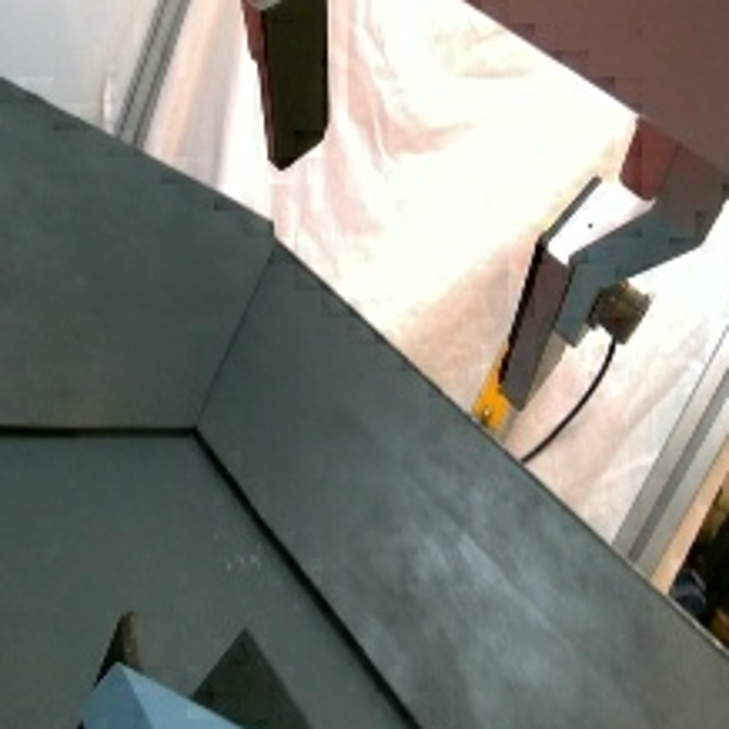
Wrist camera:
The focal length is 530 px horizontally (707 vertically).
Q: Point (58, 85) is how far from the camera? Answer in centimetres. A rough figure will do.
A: 87 cm
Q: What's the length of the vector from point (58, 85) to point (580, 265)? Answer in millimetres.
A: 1011 mm
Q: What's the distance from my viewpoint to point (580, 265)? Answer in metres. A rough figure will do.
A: 0.10 m
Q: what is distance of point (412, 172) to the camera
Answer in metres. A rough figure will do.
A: 0.70 m
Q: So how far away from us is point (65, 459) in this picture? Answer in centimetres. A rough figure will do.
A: 40 cm
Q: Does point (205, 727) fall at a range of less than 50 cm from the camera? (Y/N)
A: Y
